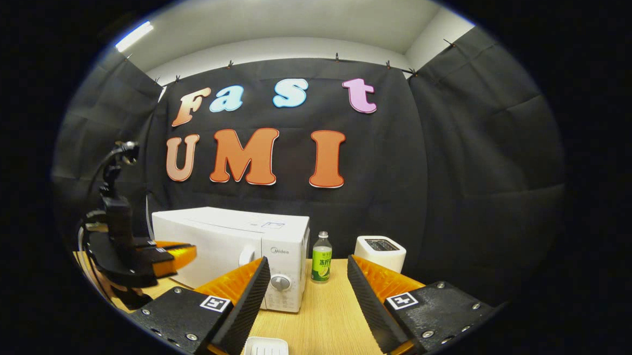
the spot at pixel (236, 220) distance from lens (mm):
420
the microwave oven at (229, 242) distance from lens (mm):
299
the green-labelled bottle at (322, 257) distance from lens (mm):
471
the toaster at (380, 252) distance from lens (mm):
401
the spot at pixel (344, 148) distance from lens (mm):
796
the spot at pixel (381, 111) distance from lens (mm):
834
